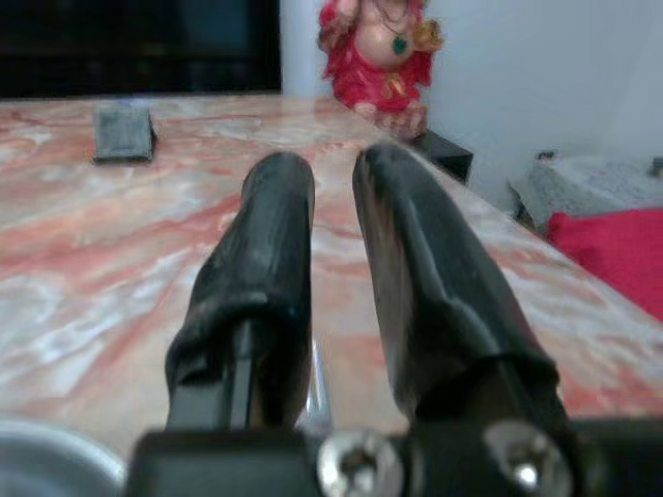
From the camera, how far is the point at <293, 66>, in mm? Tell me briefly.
The point at <293, 66> has a depth from the camera of 992 mm.
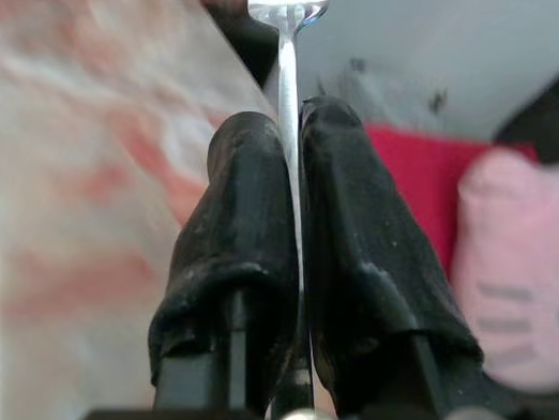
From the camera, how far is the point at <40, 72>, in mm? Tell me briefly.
The point at <40, 72> has a depth from the camera of 287 mm.
